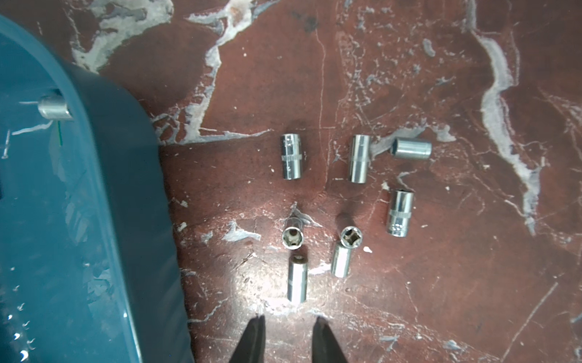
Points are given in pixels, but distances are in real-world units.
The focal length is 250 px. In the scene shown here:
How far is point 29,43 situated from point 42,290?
17.5 cm

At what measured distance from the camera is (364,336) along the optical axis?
170mm

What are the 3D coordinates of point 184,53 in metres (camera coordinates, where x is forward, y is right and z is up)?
(0.151, -0.065, 0.073)

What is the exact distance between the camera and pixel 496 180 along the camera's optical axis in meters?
0.15

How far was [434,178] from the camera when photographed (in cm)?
15.3

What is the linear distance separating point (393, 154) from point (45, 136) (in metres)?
0.22

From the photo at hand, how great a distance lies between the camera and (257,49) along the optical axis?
14.9cm

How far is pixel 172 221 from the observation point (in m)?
0.17

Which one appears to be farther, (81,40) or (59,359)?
(59,359)

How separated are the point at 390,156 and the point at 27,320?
11.29 inches

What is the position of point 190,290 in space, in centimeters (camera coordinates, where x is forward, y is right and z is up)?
(17.3, -7.3, -7.3)

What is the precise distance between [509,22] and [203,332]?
0.864 ft

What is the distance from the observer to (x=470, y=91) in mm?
146

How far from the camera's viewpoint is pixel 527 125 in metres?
0.15

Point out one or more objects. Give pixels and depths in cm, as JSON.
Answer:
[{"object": "box", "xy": [122, 240], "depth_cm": 10.1}, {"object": "wall", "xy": [132, 194], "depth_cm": 11.5}]

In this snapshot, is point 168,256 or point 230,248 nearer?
point 168,256

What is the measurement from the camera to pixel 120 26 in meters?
0.15

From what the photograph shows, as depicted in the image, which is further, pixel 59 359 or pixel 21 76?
pixel 59 359
